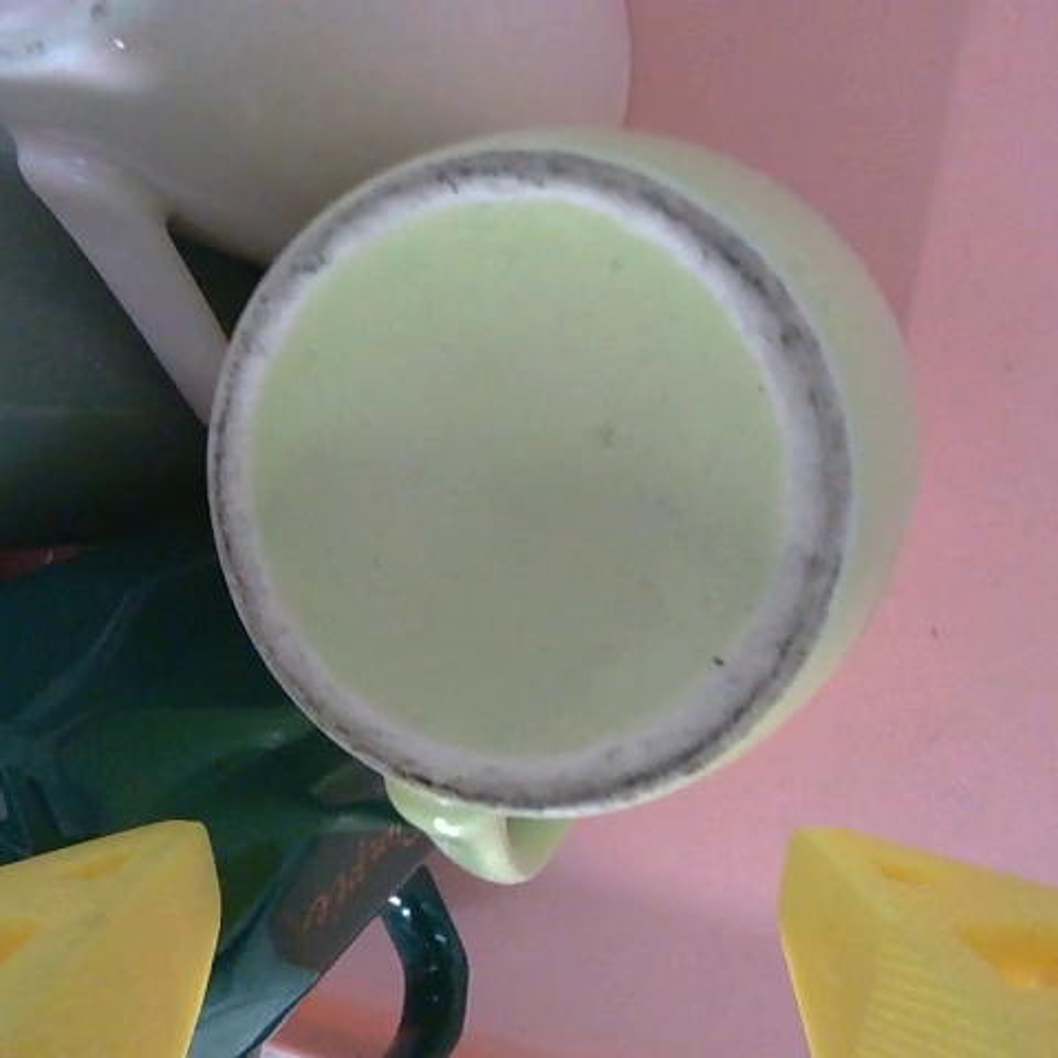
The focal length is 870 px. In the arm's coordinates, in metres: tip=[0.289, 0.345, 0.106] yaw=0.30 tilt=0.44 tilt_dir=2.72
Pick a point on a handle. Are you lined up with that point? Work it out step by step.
Handle: at (474, 838)
Where the gripper would land: (511, 852)
Error right in the picture ≈ -0.004 m
Error up in the picture ≈ 0.001 m
Picture right, in the arm's axes = (cos(yaw), sin(yaw)) = (cos(0.30), sin(0.30)) = (0.955, 0.296)
Picture up, in the arm's axes = (-sin(yaw), cos(yaw)) = (-0.296, 0.955)
Move = error right × picture right + error up × picture up = -0.004 × (0.955, 0.296) + 0.001 × (-0.296, 0.955) = (-0.004, 0.000) m
New position = tip + move = (0.289, 0.345) + (-0.004, 0.000) = (0.285, 0.345) m
Distance to move = √((-0.004)² + 0.000²) = 0.004 m
Lined up (within 0.02 m)? 0.004 < 0.02, so yes
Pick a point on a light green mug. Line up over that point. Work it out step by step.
Light green mug: at (538, 463)
Where the gripper would land: (511, 852)
Error right in the picture ≈ 0.009 m
Error up in the picture ≈ 0.044 m
Picture right, in the arm's axes = (cos(yaw), sin(yaw)) = (cos(0.30), sin(0.30)) = (0.955, 0.296)
Picture up, in the arm's axes = (-sin(yaw), cos(yaw)) = (-0.296, 0.955)
Move = error right × picture right + error up × picture up = 0.009 × (0.955, 0.296) + 0.044 × (-0.296, 0.955) = (-0.004, 0.045) m
New position = tip + move = (0.289, 0.345) + (-0.004, 0.045) = (0.285, 0.390) m
Distance to move = √((-0.004)² + 0.045²) = 0.045 m
Lined up already (within 0.02 m)? 0.045 ≥ 0.02, so no
